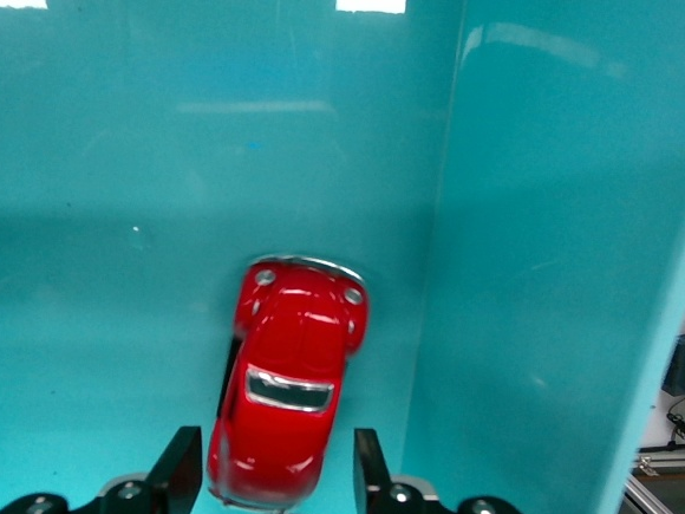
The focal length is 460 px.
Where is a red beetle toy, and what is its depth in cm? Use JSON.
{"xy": [300, 319], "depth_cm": 15.5}
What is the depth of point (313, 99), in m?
0.162
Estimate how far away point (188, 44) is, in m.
0.150
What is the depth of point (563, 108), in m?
0.118
